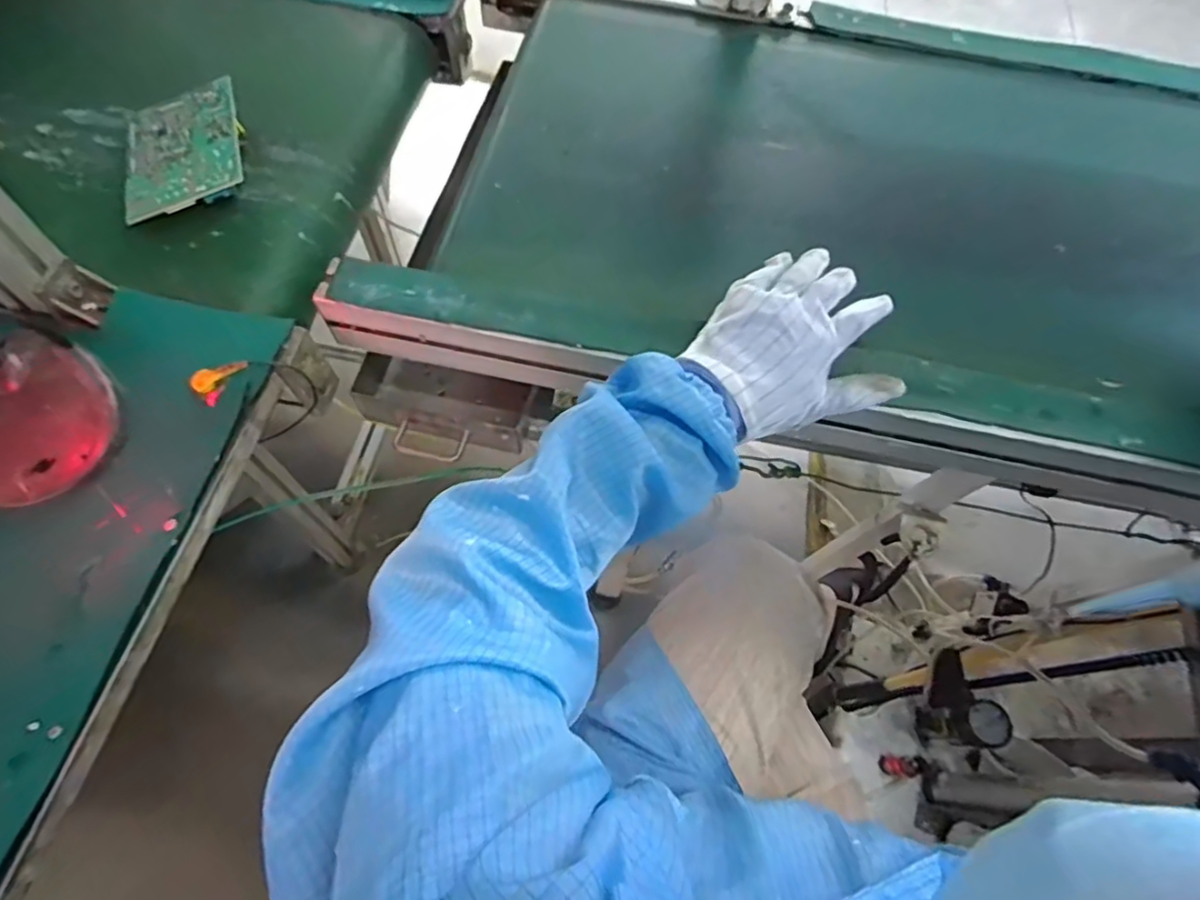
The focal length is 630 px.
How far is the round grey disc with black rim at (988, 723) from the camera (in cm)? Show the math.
Opposite edges: (990, 700), (990, 748)
Physical size ≈ 4.4 cm
Apparent size = 748 - 700 = 48 px
Depth = focal length * physical size / apparent size = 630 * 4.4 / 48 = 57.8 cm
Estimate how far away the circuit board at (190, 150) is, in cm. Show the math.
Opposite edges: (227, 76), (128, 225)
Physical size ≈ 15.5 cm
Apparent size = sqrt((227 - 128)^2 + (225 - 76)^2) = 179 px
Depth = focal length * physical size / apparent size = 630 * 15.5 / 179 = 54.6 cm
